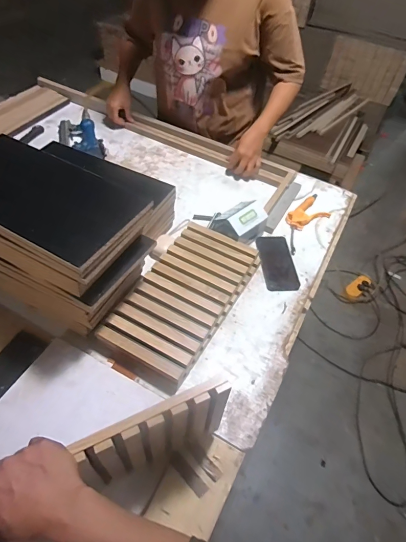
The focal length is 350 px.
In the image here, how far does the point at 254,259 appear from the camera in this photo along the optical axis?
81.6cm

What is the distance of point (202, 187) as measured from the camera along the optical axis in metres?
1.03

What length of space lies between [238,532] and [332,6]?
2728mm

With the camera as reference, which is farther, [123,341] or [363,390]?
[363,390]

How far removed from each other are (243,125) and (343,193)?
15.62 inches

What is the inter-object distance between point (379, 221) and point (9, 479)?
223.7 centimetres

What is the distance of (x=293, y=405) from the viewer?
1.44 meters

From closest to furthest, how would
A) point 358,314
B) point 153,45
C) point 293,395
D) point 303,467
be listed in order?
point 153,45 → point 303,467 → point 293,395 → point 358,314

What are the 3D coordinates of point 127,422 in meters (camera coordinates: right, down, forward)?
(-0.090, 0.179, 0.418)

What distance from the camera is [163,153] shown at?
3.630 ft

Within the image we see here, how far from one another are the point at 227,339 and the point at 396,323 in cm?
132.9

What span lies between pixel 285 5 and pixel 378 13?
1.60 meters

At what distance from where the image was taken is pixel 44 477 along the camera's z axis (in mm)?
348

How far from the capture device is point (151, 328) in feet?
2.24

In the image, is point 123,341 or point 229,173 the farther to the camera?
point 229,173

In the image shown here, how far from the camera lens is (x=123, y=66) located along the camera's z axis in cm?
111.8

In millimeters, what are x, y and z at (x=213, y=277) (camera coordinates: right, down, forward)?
(24, 15, 773)

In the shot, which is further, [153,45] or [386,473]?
[386,473]

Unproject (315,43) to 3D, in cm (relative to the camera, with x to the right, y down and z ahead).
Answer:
(65.8, -133.3, 207.5)

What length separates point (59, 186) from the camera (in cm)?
81.8

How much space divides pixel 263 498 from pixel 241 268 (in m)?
0.95

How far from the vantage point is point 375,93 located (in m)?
2.10

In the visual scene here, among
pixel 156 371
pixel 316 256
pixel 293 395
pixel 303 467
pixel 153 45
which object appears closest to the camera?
pixel 156 371
